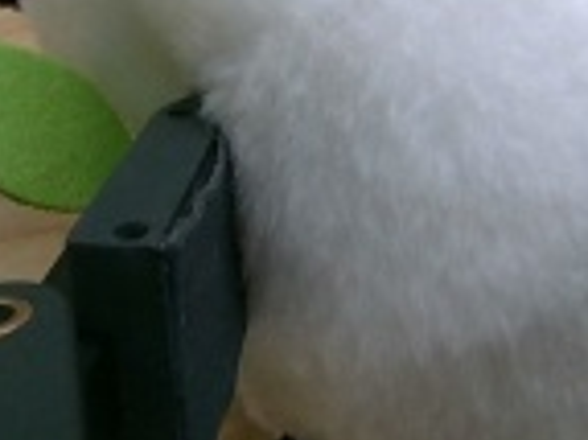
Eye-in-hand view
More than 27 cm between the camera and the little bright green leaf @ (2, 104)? no
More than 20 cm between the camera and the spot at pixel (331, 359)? no
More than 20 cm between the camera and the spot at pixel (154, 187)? no
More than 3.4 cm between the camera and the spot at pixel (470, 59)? yes
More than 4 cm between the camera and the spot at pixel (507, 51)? yes
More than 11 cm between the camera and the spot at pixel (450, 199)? no
